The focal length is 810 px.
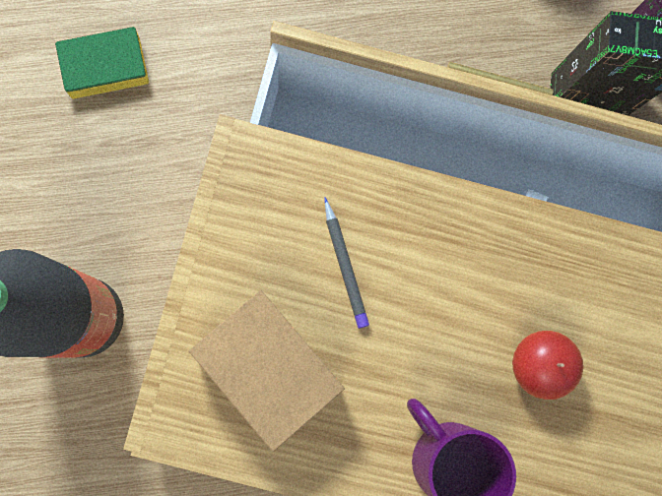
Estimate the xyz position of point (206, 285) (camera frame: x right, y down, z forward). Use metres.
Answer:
(-0.112, 0.034, 0.720)

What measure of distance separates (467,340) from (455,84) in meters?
0.25

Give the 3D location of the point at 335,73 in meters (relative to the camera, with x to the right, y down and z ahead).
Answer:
(0.004, -0.177, 0.816)

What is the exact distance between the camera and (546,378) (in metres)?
0.68

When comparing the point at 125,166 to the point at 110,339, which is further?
the point at 125,166

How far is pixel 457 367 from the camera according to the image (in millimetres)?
725

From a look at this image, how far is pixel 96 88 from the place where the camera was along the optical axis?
894mm

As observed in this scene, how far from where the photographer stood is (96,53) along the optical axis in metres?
0.89

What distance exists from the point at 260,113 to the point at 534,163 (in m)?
0.33

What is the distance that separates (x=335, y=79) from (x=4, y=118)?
14.97 inches

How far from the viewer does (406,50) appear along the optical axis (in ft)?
3.10

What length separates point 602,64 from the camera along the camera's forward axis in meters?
0.81

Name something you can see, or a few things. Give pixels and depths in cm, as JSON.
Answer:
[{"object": "box", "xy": [628, 61], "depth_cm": 79.3}, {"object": "mug", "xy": [459, 459], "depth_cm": 71.0}, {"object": "sponge", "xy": [101, 62], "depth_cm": 88.8}]

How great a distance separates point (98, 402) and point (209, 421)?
0.722 feet

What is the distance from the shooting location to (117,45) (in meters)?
0.89

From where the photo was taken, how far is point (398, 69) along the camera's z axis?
785 millimetres

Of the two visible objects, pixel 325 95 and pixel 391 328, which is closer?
pixel 391 328

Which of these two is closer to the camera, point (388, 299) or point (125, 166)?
point (388, 299)
